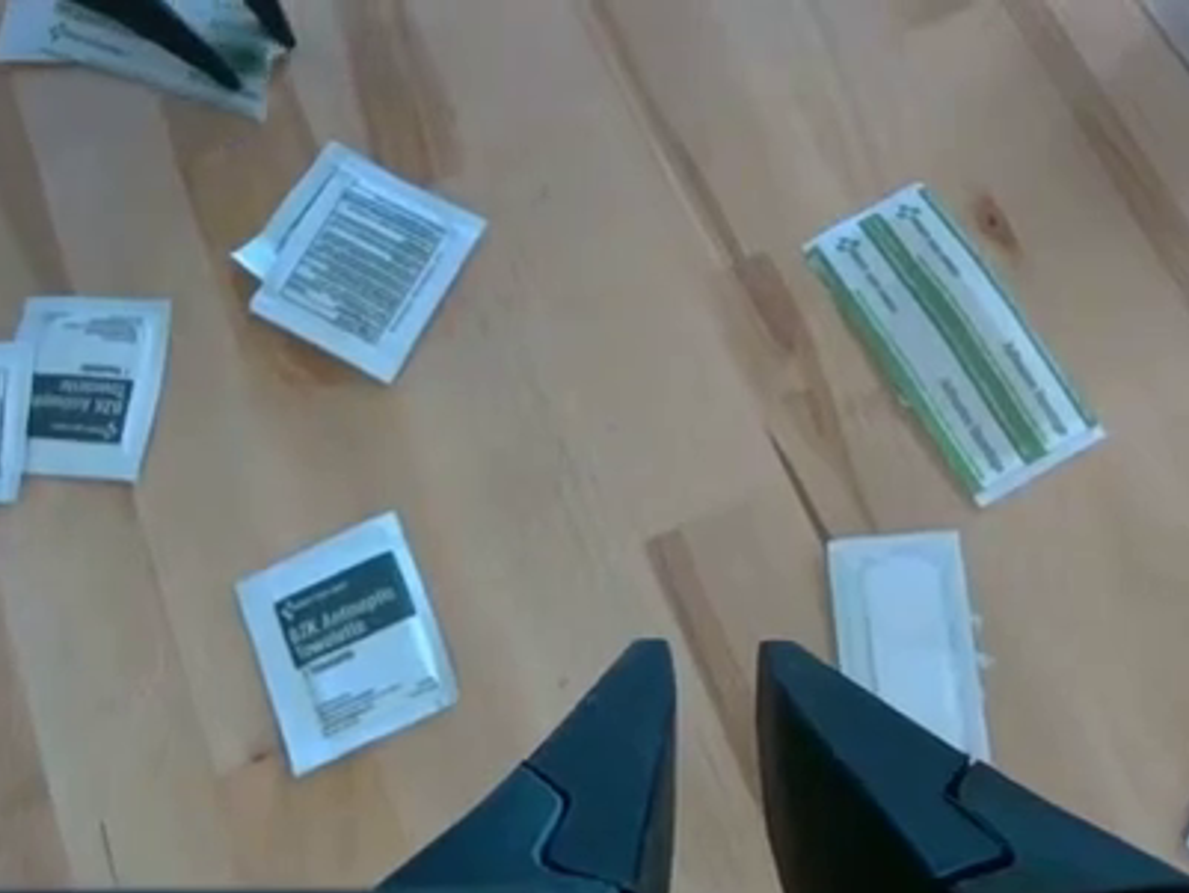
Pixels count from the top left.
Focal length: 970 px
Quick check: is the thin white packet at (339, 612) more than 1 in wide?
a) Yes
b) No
a
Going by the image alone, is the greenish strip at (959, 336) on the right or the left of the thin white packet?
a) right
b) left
a
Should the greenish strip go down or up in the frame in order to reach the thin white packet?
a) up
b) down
b
